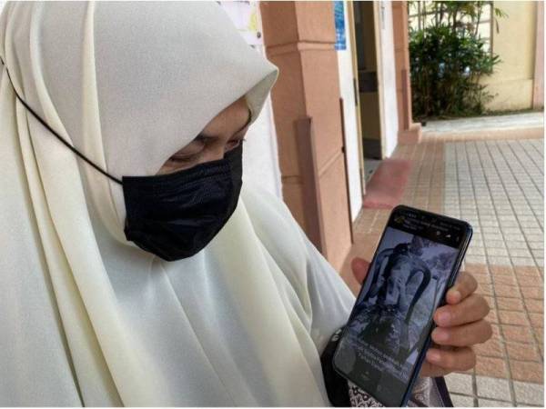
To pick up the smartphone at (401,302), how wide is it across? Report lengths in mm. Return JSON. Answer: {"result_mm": 67}
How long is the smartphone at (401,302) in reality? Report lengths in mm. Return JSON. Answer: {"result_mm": 169}
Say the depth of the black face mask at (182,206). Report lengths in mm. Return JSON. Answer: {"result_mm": 569}
